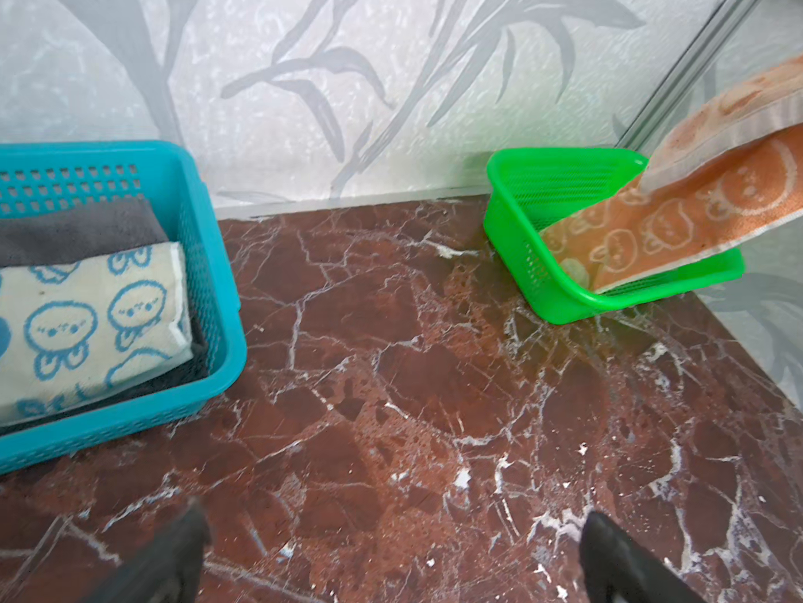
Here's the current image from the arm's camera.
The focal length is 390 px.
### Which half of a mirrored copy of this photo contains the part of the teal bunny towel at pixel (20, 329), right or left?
right

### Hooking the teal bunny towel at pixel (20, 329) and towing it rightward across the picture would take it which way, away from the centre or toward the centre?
toward the centre

